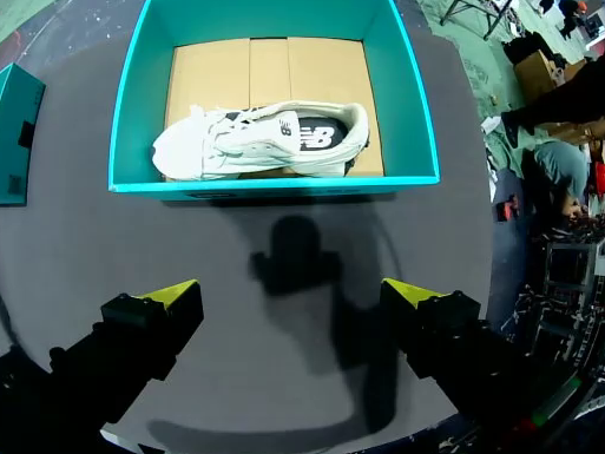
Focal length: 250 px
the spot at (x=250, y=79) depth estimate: 0.348 metres
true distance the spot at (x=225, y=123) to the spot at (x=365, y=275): 0.303 metres
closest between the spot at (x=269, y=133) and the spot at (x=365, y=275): the spot at (x=269, y=133)
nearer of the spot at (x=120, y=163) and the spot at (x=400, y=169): the spot at (x=120, y=163)
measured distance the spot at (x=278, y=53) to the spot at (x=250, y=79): 0.072 metres
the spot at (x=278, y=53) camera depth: 0.350 metres
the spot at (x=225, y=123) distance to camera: 0.271 metres
